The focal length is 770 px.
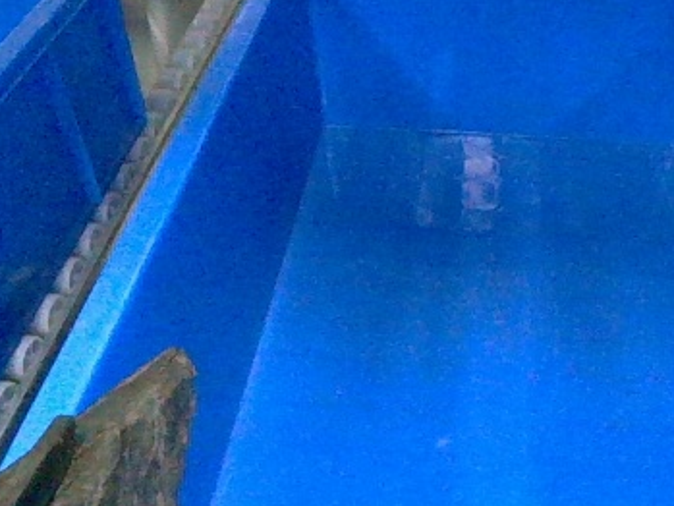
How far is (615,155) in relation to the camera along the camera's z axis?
2.145ft

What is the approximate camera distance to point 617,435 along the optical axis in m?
0.453

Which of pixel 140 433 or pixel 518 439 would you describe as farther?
pixel 518 439

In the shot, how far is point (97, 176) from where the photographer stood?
1.909 ft

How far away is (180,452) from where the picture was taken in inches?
4.06

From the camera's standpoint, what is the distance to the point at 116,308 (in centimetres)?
34.0

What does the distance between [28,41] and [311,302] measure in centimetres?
24.5

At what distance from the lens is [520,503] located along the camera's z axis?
0.429m

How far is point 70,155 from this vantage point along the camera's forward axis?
21.98 inches

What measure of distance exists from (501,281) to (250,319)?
18.2 centimetres

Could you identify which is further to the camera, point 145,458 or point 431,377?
point 431,377

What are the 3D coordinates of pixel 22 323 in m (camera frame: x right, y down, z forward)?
(-0.196, 0.043, 0.514)

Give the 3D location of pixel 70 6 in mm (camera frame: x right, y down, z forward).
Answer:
(-178, -166, 532)

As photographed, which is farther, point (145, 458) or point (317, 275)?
point (317, 275)

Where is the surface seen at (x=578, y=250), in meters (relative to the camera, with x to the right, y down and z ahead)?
(0.184, -0.002, 0.572)

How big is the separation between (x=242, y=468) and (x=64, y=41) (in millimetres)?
309

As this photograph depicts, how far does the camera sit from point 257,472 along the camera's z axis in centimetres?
45.9

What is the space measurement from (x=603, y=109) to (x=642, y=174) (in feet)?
0.218

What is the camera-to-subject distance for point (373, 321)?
53.7 centimetres

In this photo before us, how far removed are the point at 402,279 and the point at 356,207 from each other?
0.290 ft

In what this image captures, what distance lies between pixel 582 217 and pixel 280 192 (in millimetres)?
237
